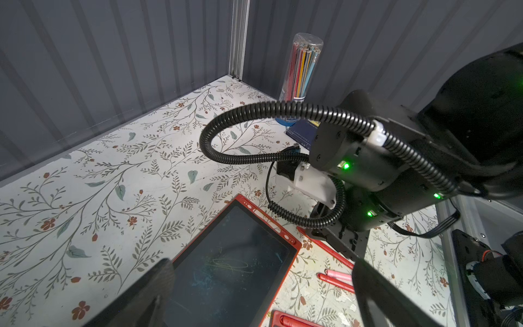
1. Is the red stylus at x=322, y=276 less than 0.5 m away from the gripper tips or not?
yes
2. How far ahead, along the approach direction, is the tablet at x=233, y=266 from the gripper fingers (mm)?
116 mm or so.
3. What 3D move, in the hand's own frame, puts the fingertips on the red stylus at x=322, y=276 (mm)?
Move the gripper 96 mm right, 191 mm down and 120 mm forward.
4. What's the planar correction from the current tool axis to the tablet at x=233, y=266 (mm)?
The alignment correction needed for the tablet at x=233, y=266 in the end effector's frame is 42 mm left and 164 mm down.
